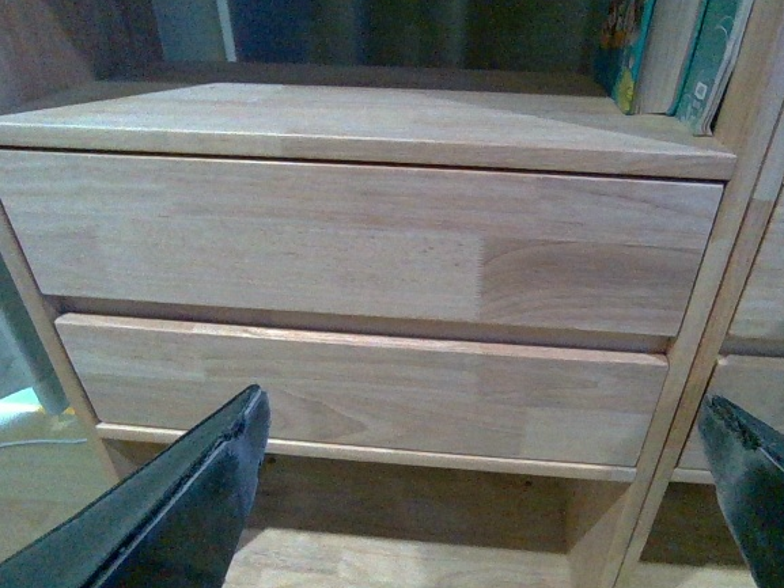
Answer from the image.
Does the TCP fall short of the teal book at (719,31) after 70 centimeters along its heading?
Answer: Nope
Move the end effector until it points at the teal book at (719,31) — how far in each direction, sideways and vertical? (Unit: centimetres) Roughly is fine. Reply in plain English.
Answer: 20 centimeters to the right and 4 centimeters up, then it's aligned.
